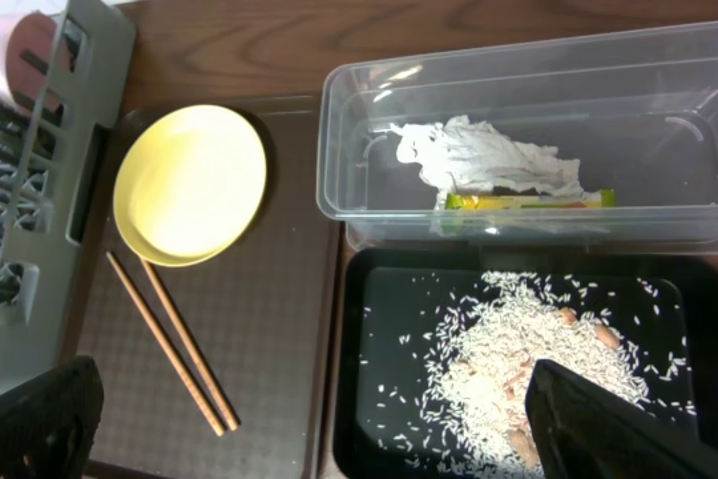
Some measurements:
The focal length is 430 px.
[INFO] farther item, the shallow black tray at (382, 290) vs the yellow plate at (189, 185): yellow plate
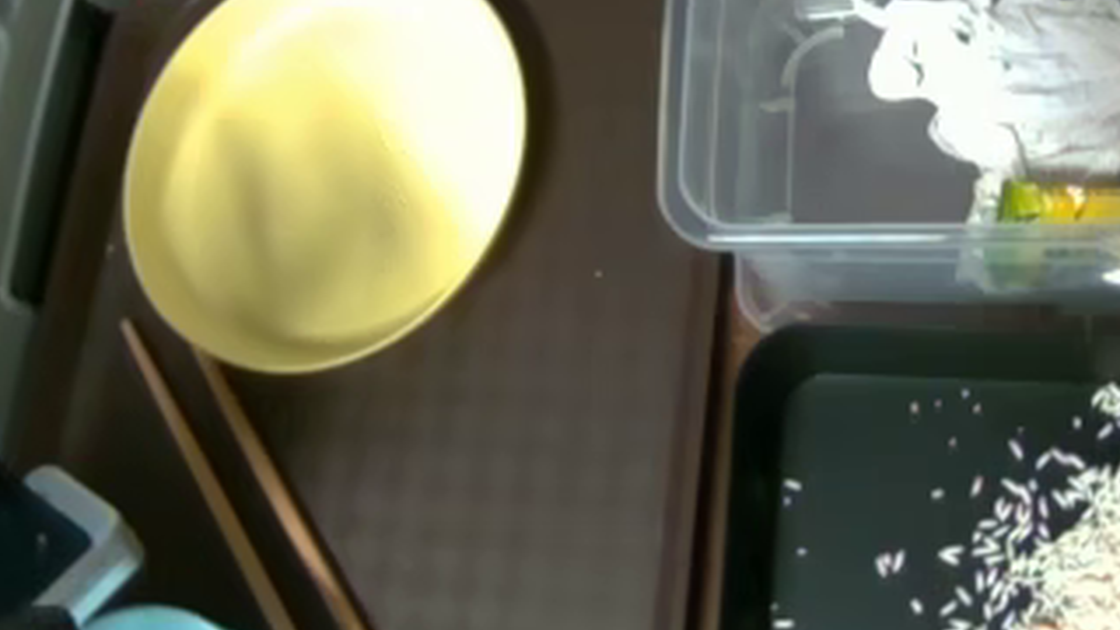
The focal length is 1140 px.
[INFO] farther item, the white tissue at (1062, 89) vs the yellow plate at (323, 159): yellow plate
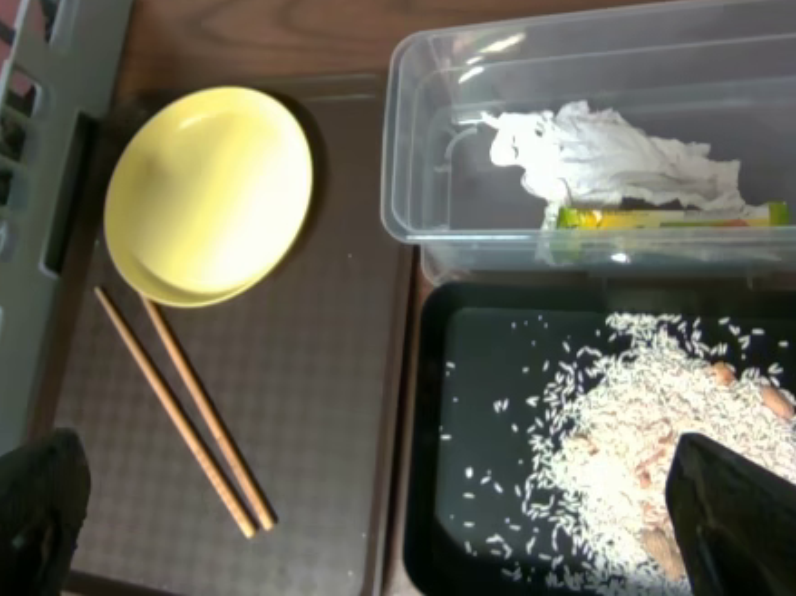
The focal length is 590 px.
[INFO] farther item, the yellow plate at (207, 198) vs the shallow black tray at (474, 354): yellow plate
